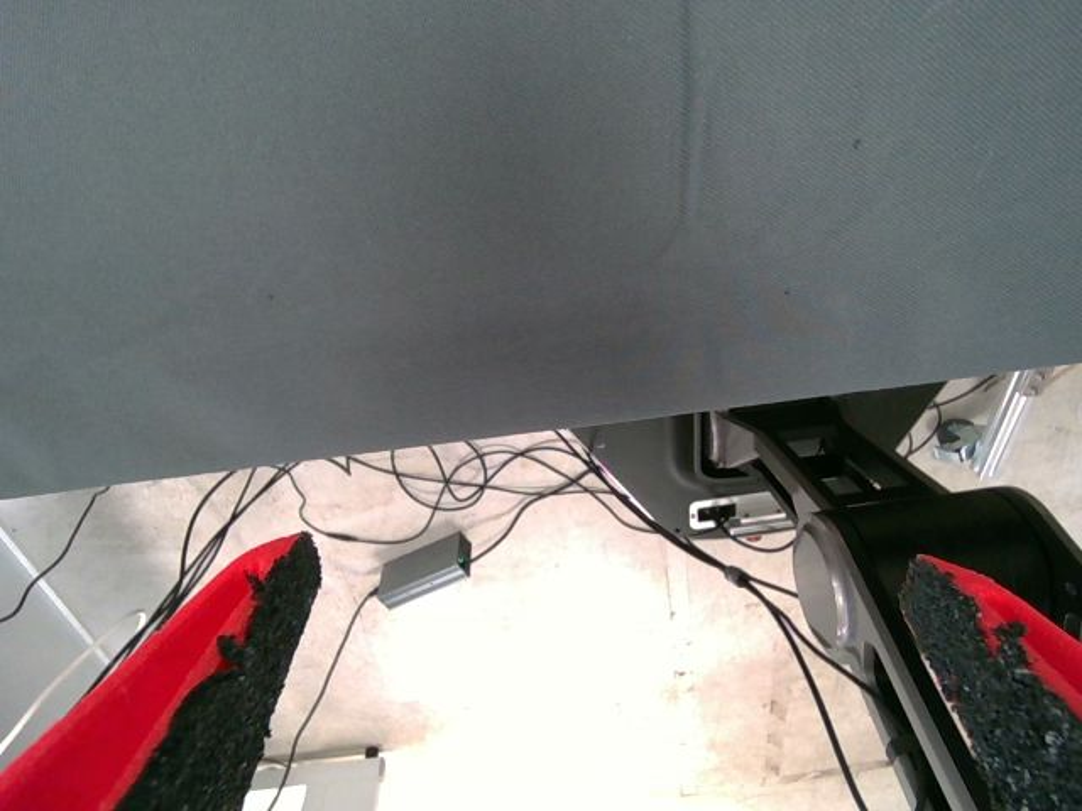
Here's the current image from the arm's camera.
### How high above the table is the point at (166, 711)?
Its height is 14.7 centimeters.

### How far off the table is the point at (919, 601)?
It's 12.6 centimeters up.

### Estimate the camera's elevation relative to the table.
It's 18.7 centimeters up.

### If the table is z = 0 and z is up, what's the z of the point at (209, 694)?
Its height is 14.3 centimeters.

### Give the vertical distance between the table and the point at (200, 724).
It's 14.7 centimeters up.

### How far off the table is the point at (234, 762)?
It's 14.5 centimeters up.

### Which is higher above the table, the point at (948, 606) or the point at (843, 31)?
It's the point at (948, 606).

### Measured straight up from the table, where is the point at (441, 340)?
It's 0.0 centimeters up.

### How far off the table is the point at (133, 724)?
Its height is 14.8 centimeters.

